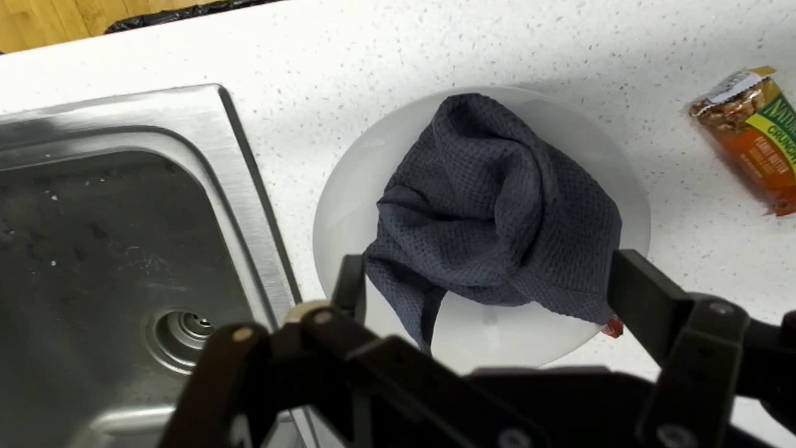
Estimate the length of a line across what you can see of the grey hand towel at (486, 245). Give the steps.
Actual size ≈ 15.2 cm
Edges: (395, 172), (575, 317)
Size in the image = √((575 - 395)² + (317 - 172)²) = 231 px
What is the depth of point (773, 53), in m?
0.30
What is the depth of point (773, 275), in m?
0.37
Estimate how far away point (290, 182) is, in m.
0.35
